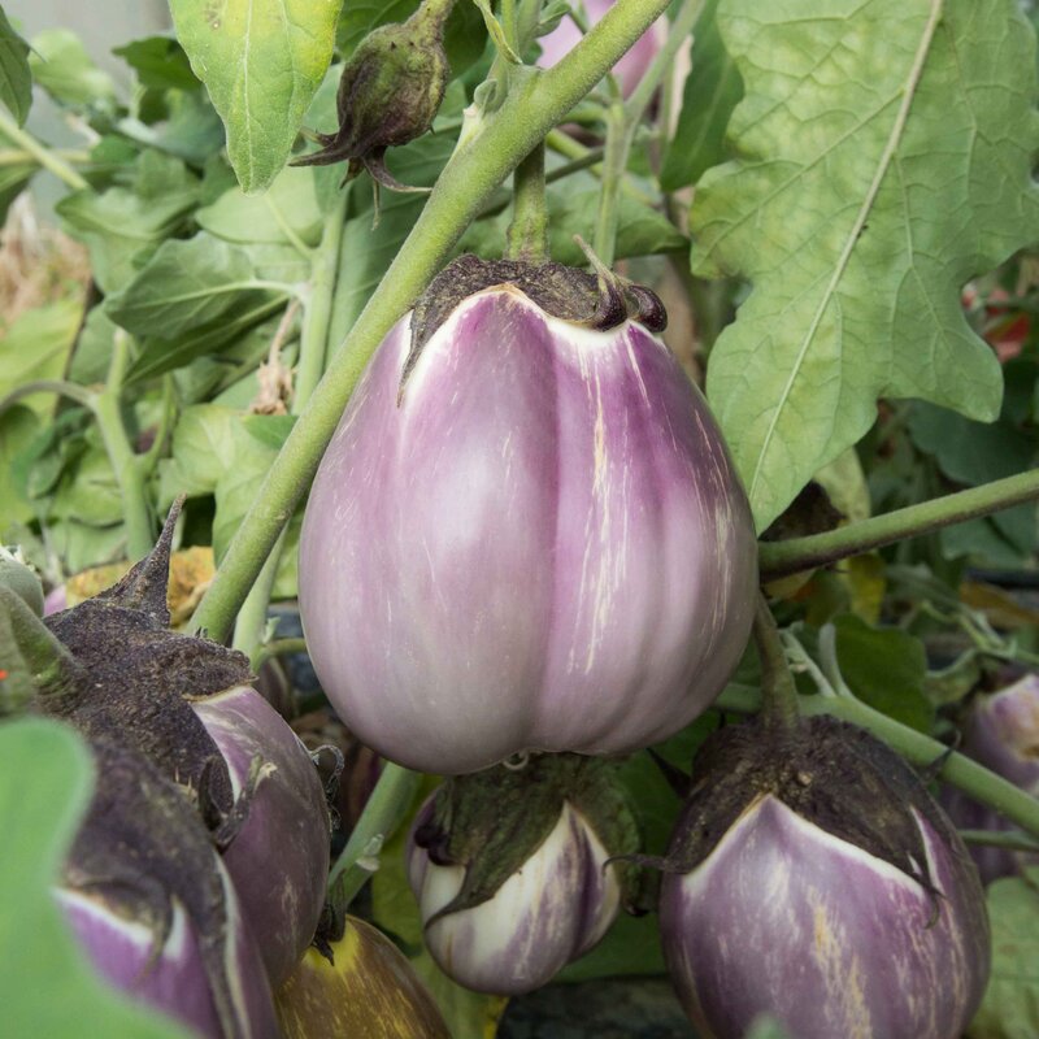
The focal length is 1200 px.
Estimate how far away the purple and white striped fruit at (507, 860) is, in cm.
43.4
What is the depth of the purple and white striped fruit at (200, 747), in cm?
27.3
